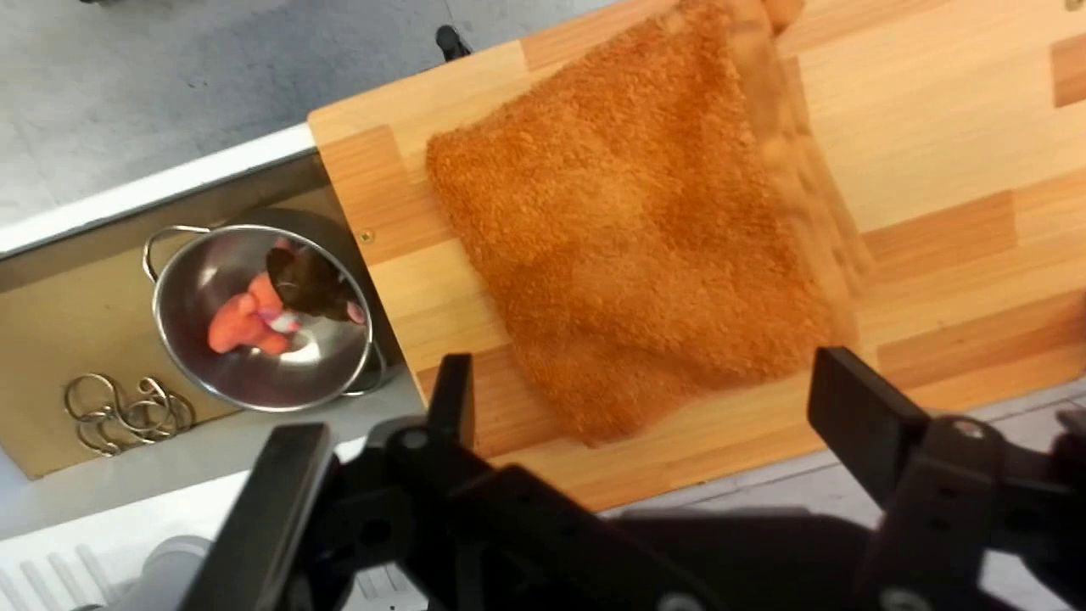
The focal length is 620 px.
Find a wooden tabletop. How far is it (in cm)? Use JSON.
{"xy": [942, 152], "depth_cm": 29.0}
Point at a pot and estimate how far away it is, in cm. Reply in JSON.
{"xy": [263, 374], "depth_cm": 39.0}
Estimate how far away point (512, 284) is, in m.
0.290
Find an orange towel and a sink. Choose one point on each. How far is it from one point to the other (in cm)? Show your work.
Orange towel: at (646, 238), depth ~ 28.4 cm
Sink: at (64, 322), depth ~ 41.0 cm
Gap across the image ~ 36.5 cm
Depth gap = 41.0 - 28.4 = 12.6 cm
Distance = sqrt(gap across the image**2 + depth gap**2) = sqrt(36.5**2 + 12.6**2) = 38.6 cm
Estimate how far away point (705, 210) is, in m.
0.280
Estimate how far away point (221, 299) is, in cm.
38.3
